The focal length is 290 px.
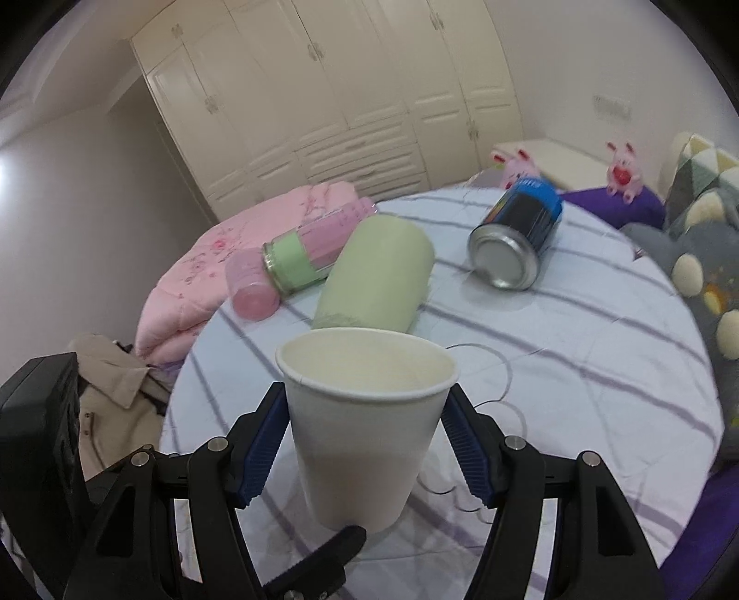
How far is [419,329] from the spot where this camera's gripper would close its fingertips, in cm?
10.6

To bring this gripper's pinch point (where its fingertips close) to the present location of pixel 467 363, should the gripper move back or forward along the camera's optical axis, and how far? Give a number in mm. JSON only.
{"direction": "forward", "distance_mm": 56}

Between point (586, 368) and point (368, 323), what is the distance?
0.491ft

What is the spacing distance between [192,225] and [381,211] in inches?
123.59

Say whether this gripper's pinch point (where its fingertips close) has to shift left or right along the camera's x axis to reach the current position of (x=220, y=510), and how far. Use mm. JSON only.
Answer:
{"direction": "left", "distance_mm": 35}

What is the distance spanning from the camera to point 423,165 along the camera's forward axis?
167.5 cm

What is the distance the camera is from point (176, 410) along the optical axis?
247 millimetres

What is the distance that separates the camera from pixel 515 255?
18.6cm

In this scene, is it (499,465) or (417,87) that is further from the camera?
(417,87)

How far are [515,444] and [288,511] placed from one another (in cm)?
14.6

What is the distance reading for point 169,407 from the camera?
255 millimetres

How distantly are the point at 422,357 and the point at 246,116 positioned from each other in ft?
6.58

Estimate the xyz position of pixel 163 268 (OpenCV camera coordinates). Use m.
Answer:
(-1.956, -0.473, 2.249)

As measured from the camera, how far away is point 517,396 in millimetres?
153

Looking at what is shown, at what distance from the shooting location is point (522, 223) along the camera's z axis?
185mm

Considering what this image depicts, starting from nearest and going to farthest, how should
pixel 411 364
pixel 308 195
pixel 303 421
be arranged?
pixel 303 421
pixel 411 364
pixel 308 195

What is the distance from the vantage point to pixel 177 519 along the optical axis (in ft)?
0.49

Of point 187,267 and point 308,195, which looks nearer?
point 187,267

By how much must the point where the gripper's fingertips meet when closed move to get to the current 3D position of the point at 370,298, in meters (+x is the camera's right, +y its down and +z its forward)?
(0.003, -0.049, 0.056)

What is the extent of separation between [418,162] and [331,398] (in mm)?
1933

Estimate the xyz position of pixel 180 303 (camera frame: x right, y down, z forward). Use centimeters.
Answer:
(-61.5, -4.4, 81.5)

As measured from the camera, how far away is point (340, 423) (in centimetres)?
8.3

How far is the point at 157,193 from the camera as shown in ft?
7.12

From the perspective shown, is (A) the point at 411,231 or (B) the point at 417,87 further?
(B) the point at 417,87

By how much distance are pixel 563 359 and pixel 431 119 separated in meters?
1.85

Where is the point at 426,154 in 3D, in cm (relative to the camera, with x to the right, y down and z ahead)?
(40.8, -106.6, 162.8)

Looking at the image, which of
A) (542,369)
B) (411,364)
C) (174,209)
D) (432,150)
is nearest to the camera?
(411,364)
